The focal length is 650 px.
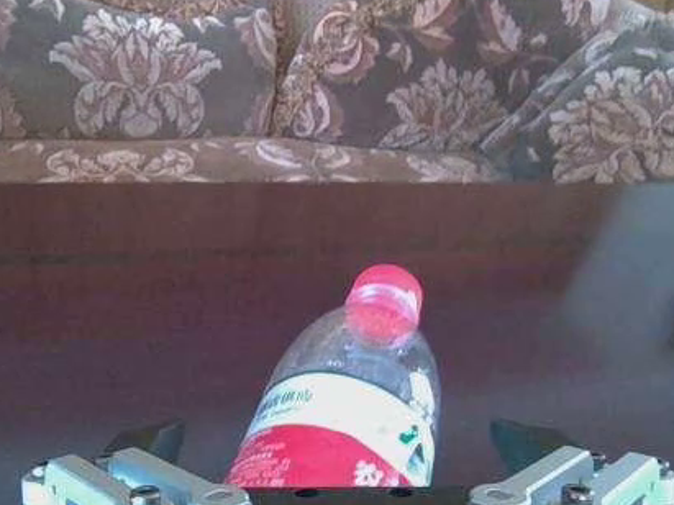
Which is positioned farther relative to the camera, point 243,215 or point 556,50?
point 556,50

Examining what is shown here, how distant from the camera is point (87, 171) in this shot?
3.567 ft

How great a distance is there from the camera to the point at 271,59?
1.36 meters

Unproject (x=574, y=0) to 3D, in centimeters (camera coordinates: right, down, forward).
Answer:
(50.5, -53.5, 141.9)

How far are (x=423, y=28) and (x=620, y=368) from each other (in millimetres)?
1145

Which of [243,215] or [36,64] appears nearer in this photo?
[243,215]

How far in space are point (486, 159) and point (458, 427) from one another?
1230 millimetres

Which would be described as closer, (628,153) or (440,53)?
(628,153)

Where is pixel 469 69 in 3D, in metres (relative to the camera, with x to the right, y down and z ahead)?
(0.282, -0.389, 1.410)

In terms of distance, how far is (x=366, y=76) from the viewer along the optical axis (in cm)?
134.2

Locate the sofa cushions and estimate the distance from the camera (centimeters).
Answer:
(266, 63), 135.0 centimeters

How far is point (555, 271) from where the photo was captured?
404 mm

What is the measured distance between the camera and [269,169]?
47.95 inches

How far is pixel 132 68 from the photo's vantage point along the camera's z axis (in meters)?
1.21

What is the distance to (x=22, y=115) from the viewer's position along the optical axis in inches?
44.90

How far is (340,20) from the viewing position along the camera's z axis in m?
1.33

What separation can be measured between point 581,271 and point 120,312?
0.909 feet

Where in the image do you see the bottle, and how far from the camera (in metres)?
(340, 409), 0.200 metres

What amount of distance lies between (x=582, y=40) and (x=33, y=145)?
1.16 metres
